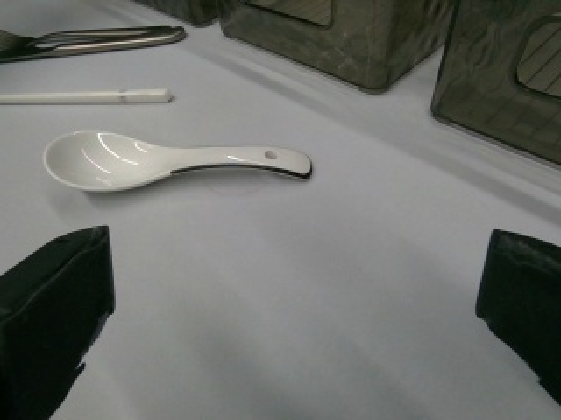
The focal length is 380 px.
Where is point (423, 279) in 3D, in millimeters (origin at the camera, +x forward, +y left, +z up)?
(146, -53, -26)

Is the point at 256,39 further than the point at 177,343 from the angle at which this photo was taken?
Yes

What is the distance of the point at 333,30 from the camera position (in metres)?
0.217

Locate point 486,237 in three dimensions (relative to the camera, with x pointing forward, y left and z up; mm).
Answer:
(155, -81, -11)

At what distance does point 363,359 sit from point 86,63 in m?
0.297

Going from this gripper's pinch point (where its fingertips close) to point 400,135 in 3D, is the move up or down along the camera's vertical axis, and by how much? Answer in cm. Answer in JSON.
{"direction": "up", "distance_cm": 4.4}

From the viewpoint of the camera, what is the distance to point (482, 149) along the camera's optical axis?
7.25 inches

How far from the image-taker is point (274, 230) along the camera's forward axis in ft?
0.553

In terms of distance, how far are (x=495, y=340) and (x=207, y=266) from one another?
0.353ft

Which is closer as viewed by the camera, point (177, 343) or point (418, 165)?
point (177, 343)

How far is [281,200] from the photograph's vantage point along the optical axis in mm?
180

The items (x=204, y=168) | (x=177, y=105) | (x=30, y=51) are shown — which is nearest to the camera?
(x=204, y=168)

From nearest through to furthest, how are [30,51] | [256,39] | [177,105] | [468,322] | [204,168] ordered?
[468,322]
[204,168]
[177,105]
[256,39]
[30,51]

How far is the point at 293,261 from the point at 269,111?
0.344ft

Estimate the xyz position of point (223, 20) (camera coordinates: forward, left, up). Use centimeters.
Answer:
(28.4, 4.3, 14.4)

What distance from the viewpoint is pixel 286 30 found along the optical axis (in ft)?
0.798

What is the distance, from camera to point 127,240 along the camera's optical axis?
0.174m

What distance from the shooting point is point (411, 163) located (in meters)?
0.184

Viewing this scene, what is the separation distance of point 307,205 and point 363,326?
6.0 centimetres

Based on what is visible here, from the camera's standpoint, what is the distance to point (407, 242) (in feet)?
0.515

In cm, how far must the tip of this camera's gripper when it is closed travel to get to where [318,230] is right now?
5.5

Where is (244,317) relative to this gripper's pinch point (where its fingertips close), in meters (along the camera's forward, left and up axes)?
(0.031, 0.015, -0.034)

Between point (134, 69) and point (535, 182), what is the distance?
262mm

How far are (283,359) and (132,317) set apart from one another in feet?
0.206

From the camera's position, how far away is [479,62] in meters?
0.175

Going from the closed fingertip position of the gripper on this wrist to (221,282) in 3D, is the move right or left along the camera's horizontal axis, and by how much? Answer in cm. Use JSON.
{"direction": "left", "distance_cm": 2.5}

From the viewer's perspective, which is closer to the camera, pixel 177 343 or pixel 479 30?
pixel 177 343
